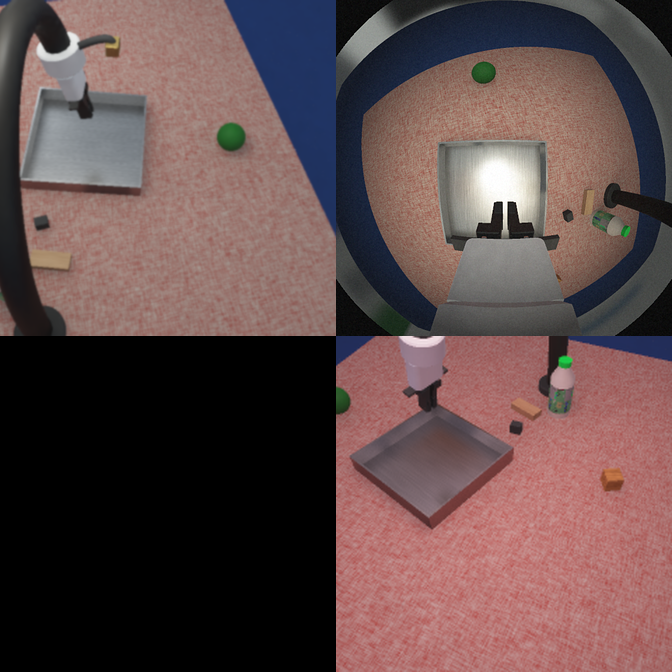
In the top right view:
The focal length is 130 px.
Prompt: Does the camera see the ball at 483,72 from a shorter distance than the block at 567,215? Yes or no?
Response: yes

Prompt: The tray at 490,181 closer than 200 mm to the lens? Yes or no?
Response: no

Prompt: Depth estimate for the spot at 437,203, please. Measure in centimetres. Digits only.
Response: 29.2

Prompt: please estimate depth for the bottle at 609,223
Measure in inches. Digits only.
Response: 9.1

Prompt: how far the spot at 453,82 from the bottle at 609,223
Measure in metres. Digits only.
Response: 0.607

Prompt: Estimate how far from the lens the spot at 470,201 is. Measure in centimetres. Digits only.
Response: 29.5

